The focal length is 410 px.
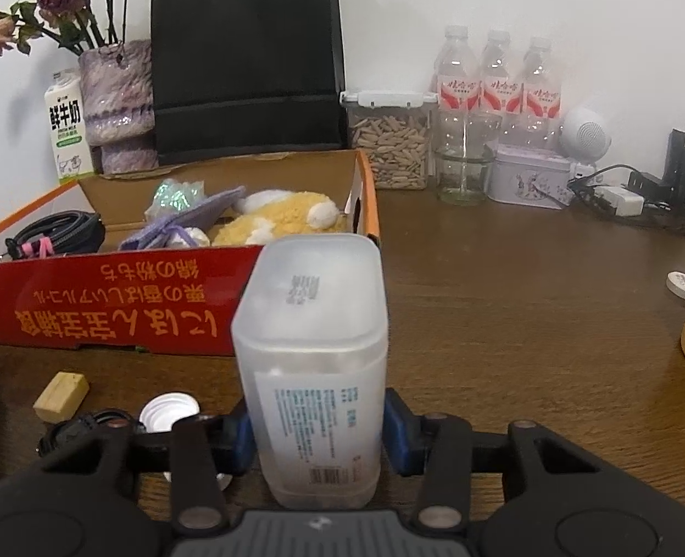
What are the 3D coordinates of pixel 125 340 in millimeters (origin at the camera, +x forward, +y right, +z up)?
(221, -131, -36)

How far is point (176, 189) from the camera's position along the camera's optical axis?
361 mm

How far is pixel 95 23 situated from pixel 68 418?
529 mm

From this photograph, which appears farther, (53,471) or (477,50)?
(477,50)

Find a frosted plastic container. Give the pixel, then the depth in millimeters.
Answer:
(315,322), 93 millimeters

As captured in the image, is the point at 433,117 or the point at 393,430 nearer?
the point at 393,430

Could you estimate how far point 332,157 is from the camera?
0.389 m

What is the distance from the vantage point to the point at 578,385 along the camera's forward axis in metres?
0.197

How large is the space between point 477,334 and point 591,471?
0.181 meters

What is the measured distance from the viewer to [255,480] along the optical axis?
15.2 centimetres

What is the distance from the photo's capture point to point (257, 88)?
466 millimetres

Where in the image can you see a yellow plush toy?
(276,220)

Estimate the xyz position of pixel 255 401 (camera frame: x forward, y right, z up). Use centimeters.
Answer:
(9.6, -2.1, -3.0)

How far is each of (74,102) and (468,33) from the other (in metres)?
0.595

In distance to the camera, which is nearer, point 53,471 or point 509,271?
point 53,471

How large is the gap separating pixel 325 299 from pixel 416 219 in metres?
0.337

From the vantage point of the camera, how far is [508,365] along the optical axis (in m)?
0.215

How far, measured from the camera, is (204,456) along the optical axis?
0.073 m

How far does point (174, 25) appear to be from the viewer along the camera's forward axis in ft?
1.421
